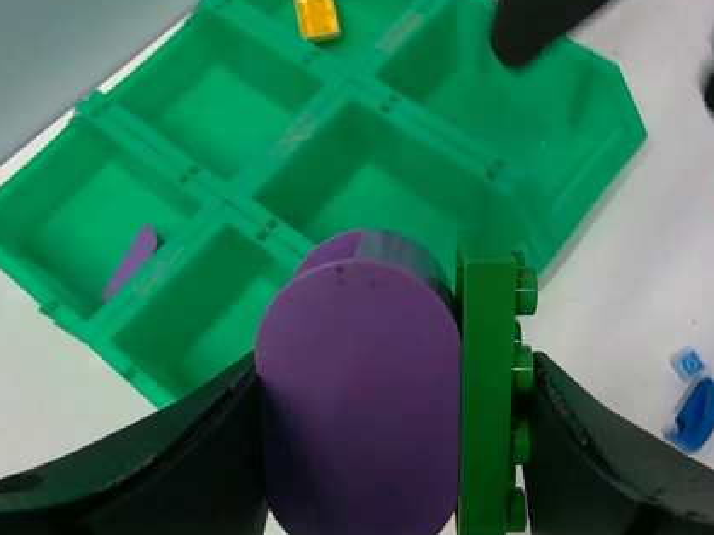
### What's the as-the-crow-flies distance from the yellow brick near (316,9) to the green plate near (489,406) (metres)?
0.518 m

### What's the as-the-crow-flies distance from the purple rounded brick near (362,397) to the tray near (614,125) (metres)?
0.418 m

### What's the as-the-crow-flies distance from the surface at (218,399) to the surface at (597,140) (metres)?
0.459 m

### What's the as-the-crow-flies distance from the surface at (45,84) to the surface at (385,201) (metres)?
0.293 m

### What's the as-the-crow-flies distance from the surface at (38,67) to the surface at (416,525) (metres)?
0.539 m

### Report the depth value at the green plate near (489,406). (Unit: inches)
4.8 in

